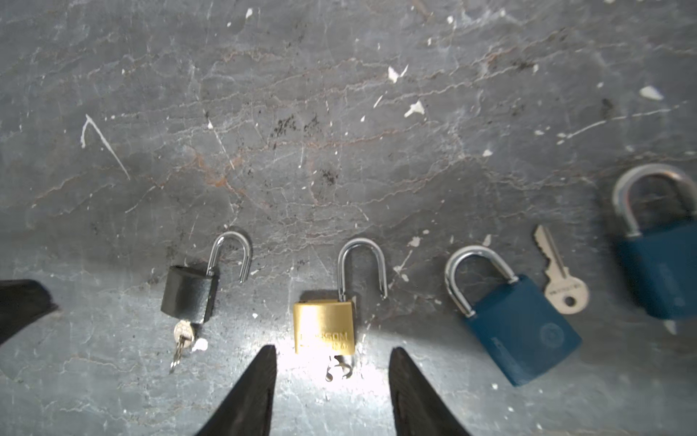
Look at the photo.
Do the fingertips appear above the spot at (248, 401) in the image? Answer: yes
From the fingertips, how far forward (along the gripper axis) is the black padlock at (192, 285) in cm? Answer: 6.1 cm
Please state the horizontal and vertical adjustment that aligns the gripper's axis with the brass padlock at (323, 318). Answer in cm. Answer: 0.4 cm left; 2.3 cm down
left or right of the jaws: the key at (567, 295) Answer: right
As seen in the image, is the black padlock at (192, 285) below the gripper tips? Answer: no
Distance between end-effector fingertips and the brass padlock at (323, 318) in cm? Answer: 4.5 cm
